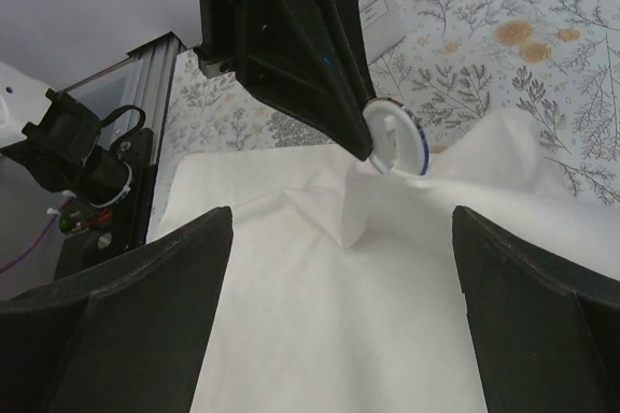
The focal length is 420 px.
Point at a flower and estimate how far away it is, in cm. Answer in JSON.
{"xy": [515, 31], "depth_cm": 46.1}
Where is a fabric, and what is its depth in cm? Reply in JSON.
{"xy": [340, 318], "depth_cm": 34.6}
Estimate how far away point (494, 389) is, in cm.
10.7
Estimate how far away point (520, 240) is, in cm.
11.1
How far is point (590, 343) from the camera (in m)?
0.065
